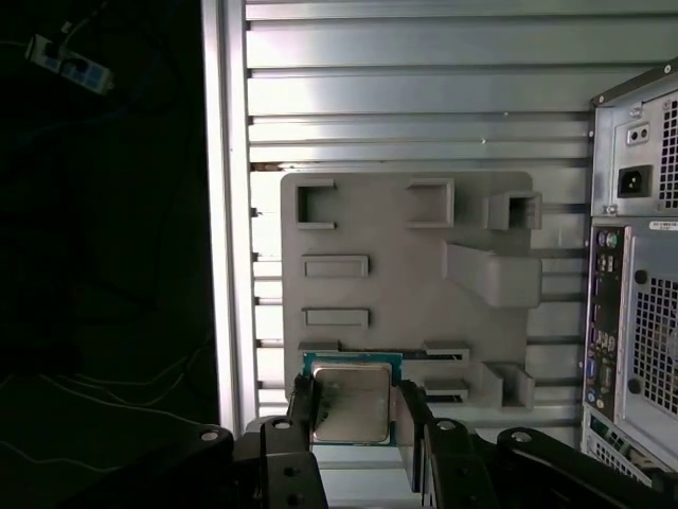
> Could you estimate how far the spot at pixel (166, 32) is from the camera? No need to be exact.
~1.14 m.
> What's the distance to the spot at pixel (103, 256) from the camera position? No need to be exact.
~1.21 m.
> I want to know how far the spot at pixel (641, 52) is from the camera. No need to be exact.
~0.35 m.
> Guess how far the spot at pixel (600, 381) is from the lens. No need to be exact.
~0.34 m.
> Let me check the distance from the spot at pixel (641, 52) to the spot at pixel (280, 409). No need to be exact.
~0.44 m.
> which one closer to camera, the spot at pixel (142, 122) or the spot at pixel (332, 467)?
The spot at pixel (332, 467).
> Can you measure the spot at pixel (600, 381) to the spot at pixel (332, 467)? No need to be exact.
~0.25 m.
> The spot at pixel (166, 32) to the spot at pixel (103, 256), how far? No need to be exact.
~0.65 m.
